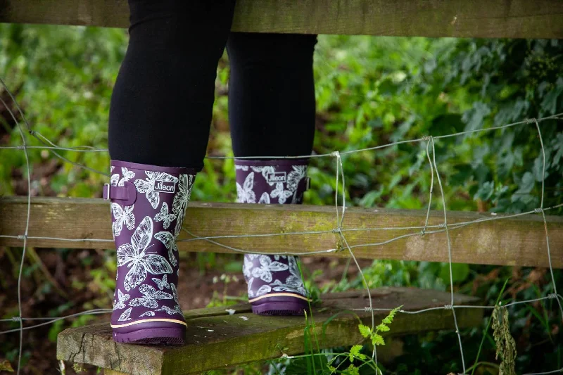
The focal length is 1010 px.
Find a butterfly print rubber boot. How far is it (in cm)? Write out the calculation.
Position in the image: (147, 250)
Edge pixels: (146, 164), (147, 343)
Span in pixels = √((147 - 146)² + (343 - 164)²) = 179 px
Real span ≈ 29.3 cm
Distance = focal length · real span / span in pixels = 1010 · 29.3 / 179 = 165.3 cm
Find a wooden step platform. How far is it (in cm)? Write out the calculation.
Position in the image: (261, 333)
Edge pixels: (60, 358), (476, 302)
Span in pixels = √((476 - 60)² + (358 - 302)²) = 420 px
Real span ≈ 75.3 cm
Distance = focal length · real span / span in pixels = 1010 · 75.3 / 420 = 181.1 cm
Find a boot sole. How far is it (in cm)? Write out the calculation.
Position in the image: (151, 333)
Edge pixels: (112, 335), (185, 333)
Span in pixels = √((185 - 112)² + (335 - 333)²) = 73 px
Real span ≈ 11.9 cm
Distance = focal length · real span / span in pixels = 1010 · 11.9 / 73 = 164.6 cm
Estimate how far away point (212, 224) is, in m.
1.855
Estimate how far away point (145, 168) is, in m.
1.629
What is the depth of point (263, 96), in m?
1.903
